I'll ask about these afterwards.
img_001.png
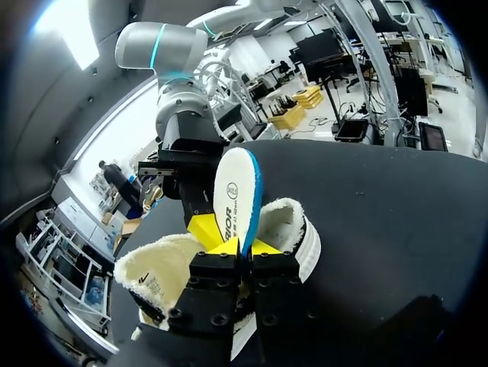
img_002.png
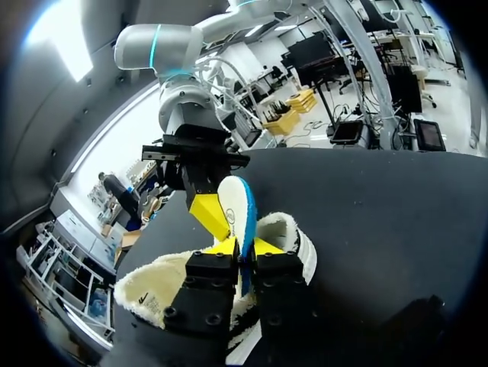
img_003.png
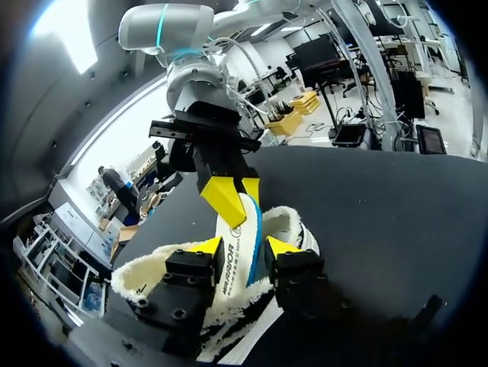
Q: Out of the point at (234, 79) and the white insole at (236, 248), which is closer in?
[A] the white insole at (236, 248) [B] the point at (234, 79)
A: A
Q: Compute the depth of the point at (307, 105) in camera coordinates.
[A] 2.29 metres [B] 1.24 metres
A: A
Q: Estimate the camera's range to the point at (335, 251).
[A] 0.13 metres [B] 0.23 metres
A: A
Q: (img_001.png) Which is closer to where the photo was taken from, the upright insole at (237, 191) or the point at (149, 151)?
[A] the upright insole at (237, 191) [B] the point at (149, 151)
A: A
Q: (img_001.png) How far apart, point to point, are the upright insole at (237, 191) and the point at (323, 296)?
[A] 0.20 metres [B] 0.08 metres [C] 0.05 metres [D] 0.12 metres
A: D
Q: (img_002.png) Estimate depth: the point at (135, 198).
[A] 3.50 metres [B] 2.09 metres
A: A
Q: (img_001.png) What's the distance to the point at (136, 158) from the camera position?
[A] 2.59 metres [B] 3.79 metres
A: B
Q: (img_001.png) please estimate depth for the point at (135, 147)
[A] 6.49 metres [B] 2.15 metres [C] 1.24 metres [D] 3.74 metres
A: D
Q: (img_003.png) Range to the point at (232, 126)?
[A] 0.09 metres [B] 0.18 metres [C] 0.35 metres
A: B
